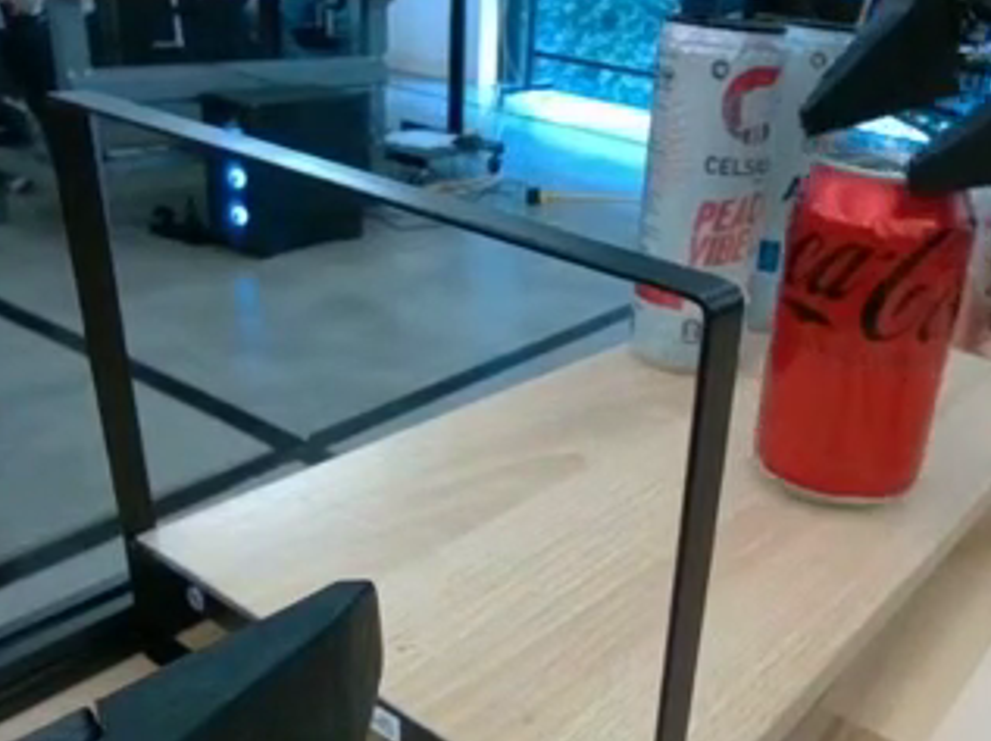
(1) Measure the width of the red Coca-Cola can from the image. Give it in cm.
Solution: 6.5 centimetres
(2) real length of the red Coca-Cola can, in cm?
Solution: 12.1 centimetres
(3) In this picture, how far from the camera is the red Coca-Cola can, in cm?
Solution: 35.8 centimetres
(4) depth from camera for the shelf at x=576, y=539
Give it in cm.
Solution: 36.0 centimetres
